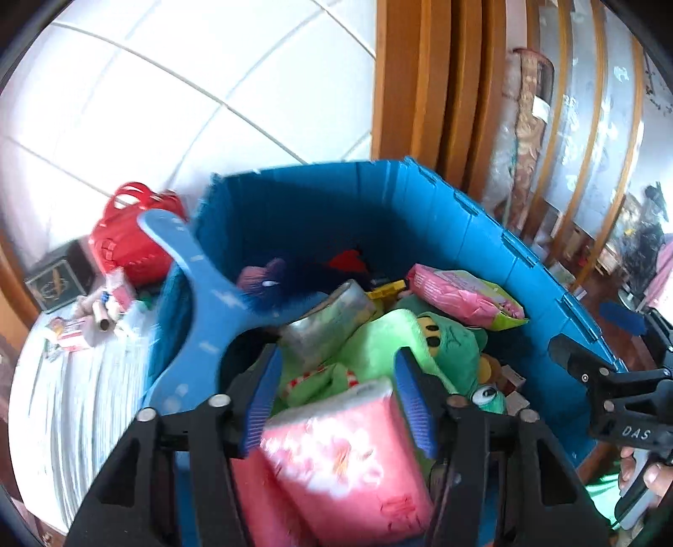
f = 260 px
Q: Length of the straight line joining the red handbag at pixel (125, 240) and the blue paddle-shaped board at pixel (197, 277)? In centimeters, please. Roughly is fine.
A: 51 centimeters
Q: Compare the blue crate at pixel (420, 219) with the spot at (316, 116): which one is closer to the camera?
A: the blue crate at pixel (420, 219)
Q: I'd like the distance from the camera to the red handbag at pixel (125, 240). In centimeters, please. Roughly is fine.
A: 49 centimeters
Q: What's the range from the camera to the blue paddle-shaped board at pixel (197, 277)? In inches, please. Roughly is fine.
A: 8 inches
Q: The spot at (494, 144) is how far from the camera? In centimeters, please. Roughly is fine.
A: 72 centimeters
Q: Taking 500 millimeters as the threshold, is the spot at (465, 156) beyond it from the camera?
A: yes
